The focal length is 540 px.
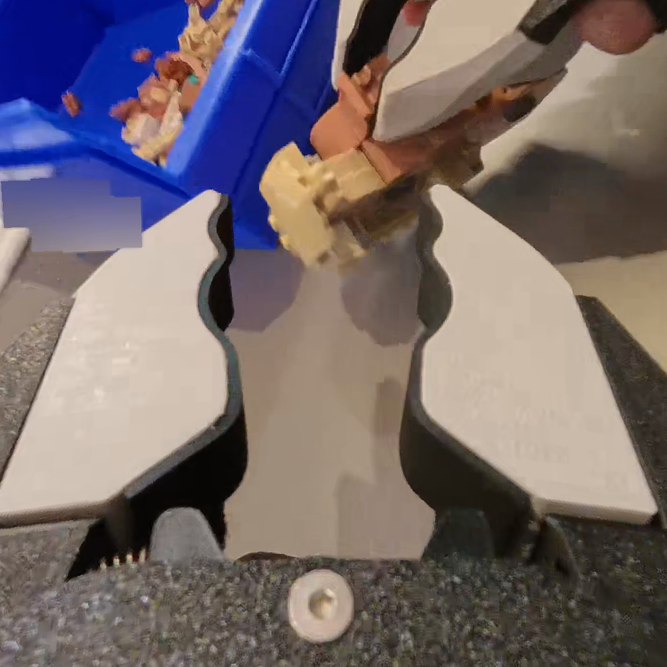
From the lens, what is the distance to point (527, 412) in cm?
7.6

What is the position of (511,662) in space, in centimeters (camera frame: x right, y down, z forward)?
(1.5, 2.6, 5.2)

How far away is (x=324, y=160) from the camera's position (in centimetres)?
16.5

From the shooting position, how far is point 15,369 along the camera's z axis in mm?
80

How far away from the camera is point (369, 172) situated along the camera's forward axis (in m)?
0.168

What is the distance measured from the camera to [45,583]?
0.198ft

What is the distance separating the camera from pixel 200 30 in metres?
0.292

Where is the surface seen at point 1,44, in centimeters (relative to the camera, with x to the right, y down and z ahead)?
(-24.7, -21.9, 36.7)

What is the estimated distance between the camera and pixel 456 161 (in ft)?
0.593

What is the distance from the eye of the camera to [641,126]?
183 mm

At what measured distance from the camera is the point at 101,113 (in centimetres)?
36.4
